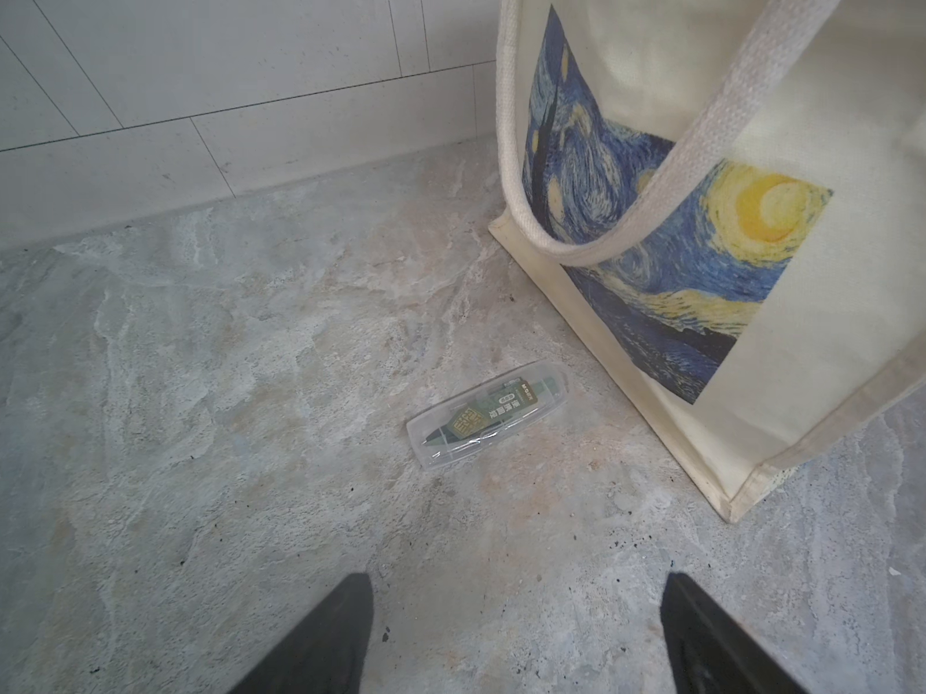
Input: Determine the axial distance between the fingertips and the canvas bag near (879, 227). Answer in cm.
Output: About 8.5 cm
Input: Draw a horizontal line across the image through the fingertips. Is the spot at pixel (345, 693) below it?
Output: Yes
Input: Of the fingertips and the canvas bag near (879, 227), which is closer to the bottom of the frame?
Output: The fingertips
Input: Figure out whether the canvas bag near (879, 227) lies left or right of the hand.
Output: Right
